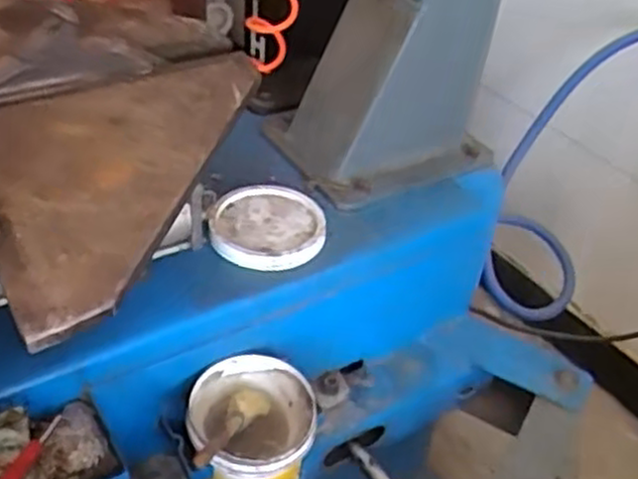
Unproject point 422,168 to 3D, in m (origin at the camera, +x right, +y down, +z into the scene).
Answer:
(0.124, -0.086, 0.921)

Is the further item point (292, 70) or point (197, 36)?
point (292, 70)

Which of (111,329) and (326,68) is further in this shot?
(326,68)

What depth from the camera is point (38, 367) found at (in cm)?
65.3

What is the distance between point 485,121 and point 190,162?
76.1cm

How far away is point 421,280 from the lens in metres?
0.938

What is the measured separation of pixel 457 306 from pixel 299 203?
30.1 cm

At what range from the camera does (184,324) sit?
71.7 cm

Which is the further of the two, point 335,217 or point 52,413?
point 335,217

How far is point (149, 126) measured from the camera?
2.102 feet

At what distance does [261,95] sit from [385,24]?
0.225m

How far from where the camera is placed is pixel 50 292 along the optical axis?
48.2cm

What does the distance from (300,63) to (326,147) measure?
0.773 ft

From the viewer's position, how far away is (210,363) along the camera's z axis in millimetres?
769

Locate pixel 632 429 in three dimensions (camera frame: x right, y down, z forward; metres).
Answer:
(0.509, 0.309, 1.245)

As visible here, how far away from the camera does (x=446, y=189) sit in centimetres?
93.6

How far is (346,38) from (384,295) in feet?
1.048

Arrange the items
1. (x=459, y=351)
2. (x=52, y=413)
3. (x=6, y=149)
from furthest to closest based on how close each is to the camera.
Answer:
(x=459, y=351) > (x=52, y=413) > (x=6, y=149)

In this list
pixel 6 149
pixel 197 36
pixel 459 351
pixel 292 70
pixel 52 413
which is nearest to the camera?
pixel 6 149

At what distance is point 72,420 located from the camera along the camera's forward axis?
672 millimetres

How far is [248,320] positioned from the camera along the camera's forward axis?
2.536ft

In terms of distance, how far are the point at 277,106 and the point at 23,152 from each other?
18.81 inches

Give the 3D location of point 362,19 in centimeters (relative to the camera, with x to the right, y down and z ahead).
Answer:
(5.2, -26.2, 90.5)
